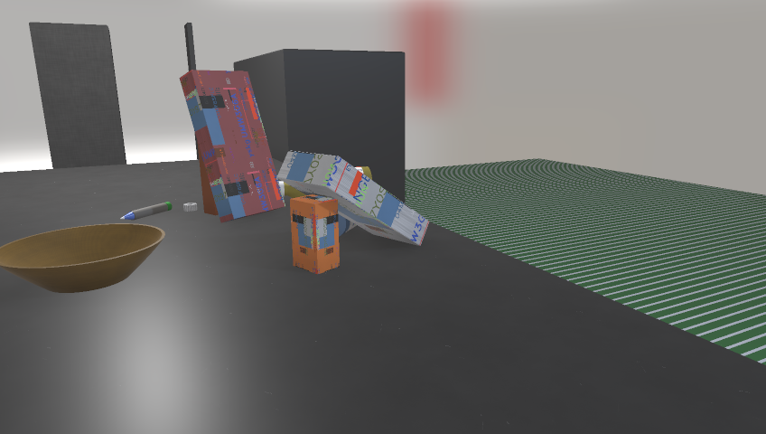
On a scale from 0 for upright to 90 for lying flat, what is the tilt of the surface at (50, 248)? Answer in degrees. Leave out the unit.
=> 44
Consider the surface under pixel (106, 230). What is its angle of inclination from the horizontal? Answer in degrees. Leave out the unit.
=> 50
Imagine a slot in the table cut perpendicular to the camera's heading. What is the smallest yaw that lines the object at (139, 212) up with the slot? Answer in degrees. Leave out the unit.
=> 66
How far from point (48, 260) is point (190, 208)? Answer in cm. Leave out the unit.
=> 33.9
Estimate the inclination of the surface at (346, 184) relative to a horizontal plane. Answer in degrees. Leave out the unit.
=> 90
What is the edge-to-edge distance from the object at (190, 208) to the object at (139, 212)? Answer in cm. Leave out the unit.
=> 2.1
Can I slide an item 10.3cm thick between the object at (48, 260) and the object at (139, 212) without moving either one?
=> Yes.
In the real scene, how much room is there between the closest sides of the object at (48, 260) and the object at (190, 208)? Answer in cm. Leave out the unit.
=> 26.3
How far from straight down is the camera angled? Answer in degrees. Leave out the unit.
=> 76
